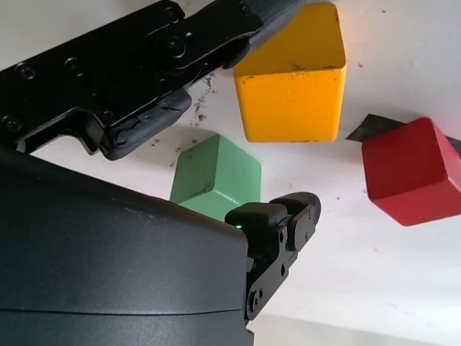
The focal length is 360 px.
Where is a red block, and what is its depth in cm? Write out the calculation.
Pixel: (415, 172)
Edges: (396, 128), (429, 220)
Apparent span = √((429 − 396)² + (220 − 128)²) = 98 px
Actual span ≈ 6.3 cm
Distance = focal length × actual span / apparent span = 360 × 6.3 / 98 = 23.1 cm
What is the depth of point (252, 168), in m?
0.278
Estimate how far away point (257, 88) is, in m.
0.158
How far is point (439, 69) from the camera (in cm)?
19.8
